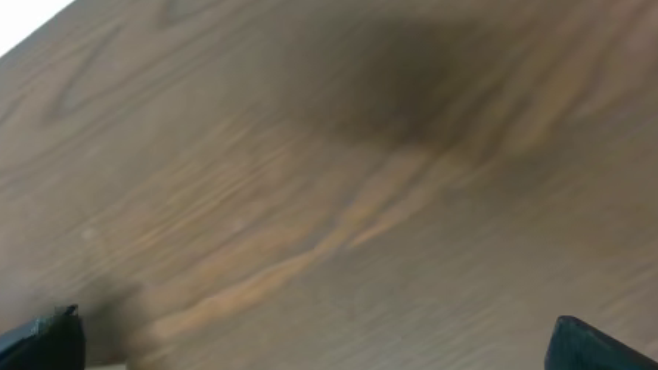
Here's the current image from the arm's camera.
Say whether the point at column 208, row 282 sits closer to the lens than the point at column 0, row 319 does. Yes.
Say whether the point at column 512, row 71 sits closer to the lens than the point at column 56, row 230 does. Yes.
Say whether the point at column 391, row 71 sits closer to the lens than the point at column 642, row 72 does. No.
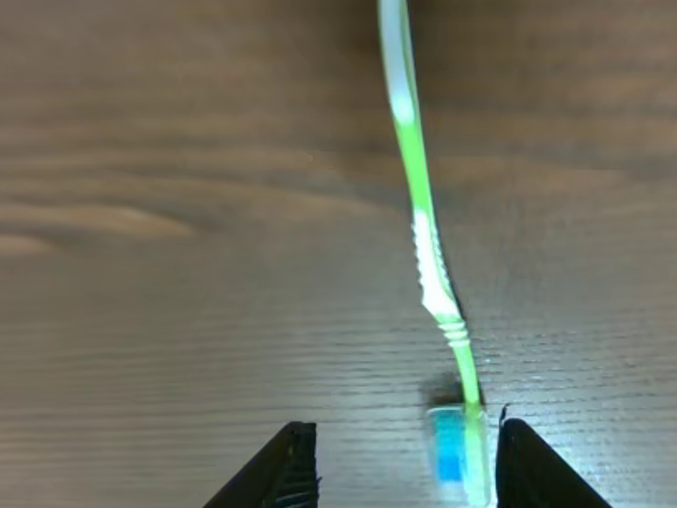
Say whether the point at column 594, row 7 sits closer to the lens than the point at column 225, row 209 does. Yes.
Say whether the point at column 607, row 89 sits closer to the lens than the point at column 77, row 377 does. Yes.
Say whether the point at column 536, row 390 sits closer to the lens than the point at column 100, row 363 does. Yes.
